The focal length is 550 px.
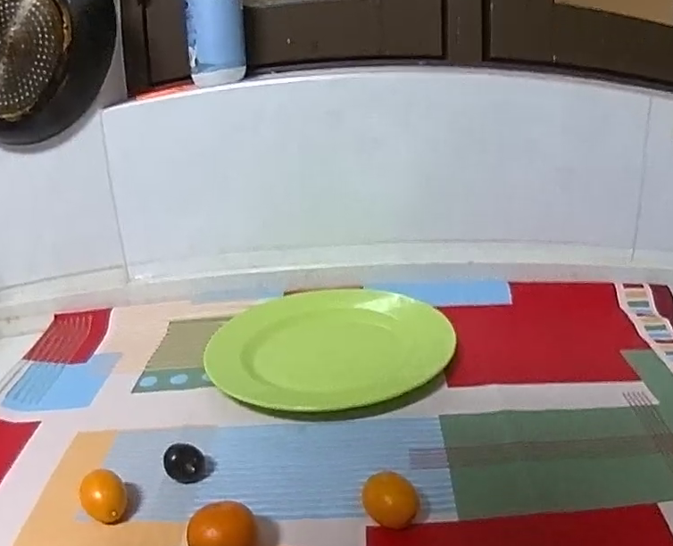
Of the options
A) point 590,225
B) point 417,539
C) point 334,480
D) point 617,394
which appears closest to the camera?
point 417,539

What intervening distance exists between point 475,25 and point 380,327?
36.0 centimetres

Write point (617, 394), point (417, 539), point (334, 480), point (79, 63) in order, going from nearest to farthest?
1. point (417, 539)
2. point (334, 480)
3. point (617, 394)
4. point (79, 63)

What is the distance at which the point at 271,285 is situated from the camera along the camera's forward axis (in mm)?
598

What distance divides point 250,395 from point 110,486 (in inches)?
5.26

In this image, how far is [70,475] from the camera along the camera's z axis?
0.36 metres

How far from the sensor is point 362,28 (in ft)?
1.90

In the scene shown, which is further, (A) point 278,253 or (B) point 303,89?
(A) point 278,253

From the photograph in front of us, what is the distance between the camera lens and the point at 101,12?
49.1cm

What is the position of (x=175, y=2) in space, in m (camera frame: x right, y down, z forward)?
(-0.189, -0.326, 0.570)

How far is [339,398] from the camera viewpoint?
400 mm

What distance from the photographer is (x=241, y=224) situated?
595mm

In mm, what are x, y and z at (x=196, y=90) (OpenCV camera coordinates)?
(-146, -198, 547)

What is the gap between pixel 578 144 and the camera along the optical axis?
21.35 inches

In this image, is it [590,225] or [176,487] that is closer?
[176,487]

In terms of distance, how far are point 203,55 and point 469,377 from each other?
1.370ft

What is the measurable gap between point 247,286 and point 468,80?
0.32 metres

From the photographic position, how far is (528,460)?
1.094ft

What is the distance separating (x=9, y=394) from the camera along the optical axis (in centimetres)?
46.5

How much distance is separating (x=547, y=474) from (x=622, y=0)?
56.6cm

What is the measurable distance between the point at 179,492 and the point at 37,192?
1.420 feet

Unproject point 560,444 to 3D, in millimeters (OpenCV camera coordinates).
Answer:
(157, 115, 346)

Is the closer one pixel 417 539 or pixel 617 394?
pixel 417 539
